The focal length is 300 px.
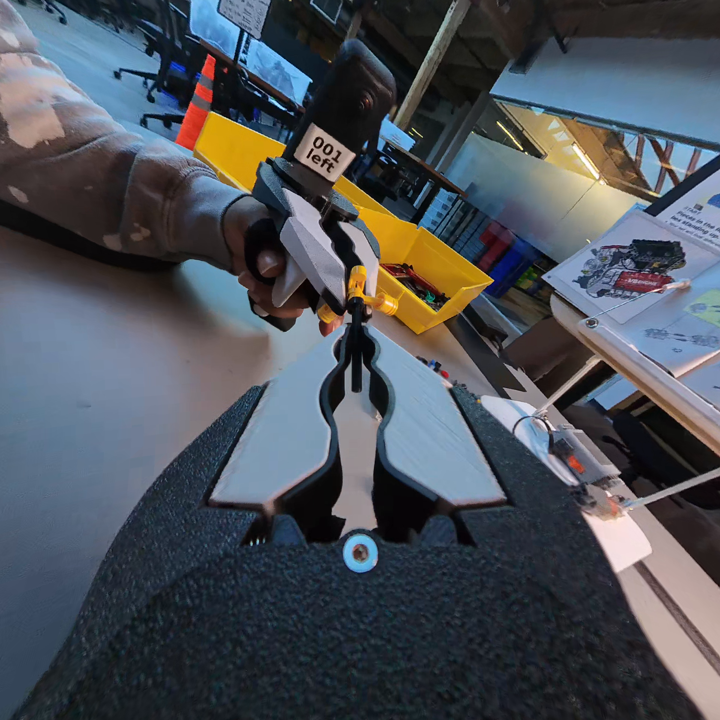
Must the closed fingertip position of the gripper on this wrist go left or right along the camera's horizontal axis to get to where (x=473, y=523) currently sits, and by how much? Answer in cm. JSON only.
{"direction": "right", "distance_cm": 2.3}

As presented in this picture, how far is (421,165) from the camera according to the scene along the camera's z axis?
305.9 centimetres

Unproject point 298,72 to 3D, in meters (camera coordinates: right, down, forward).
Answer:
(-0.457, -2.144, 2.250)

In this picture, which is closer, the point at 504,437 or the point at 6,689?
the point at 504,437

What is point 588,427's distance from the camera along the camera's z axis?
2693mm

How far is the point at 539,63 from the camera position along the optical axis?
4494mm

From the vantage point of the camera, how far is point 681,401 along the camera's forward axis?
27.7 centimetres

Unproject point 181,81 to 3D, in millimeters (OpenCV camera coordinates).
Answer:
(-1380, -2157, 2337)

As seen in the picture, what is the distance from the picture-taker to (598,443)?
2.516m

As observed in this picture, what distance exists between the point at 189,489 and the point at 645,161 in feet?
18.328

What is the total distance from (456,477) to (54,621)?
162mm

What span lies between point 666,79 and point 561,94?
1222 mm

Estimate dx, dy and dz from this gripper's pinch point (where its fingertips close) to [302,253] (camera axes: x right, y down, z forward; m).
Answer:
(-0.031, -0.043, 0.011)

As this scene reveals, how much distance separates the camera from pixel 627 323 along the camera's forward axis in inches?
12.85

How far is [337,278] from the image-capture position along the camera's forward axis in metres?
0.157

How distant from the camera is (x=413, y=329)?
49.0cm

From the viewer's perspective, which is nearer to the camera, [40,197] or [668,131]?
[40,197]

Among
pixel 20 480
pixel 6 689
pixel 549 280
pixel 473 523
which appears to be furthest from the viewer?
pixel 549 280

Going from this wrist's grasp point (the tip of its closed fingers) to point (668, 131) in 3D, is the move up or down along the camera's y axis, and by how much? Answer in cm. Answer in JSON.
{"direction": "up", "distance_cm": 240.5}

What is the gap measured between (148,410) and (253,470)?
0.160 metres

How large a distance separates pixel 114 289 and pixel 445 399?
0.920 ft

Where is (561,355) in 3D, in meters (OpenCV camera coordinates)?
(1.601, -0.037, 2.400)

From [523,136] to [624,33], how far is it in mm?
1342

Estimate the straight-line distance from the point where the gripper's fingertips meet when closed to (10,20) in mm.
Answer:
343

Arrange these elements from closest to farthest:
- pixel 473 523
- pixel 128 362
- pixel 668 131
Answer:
1. pixel 473 523
2. pixel 128 362
3. pixel 668 131

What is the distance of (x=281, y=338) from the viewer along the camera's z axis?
1.010 feet

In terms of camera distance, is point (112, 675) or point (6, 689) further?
point (6, 689)
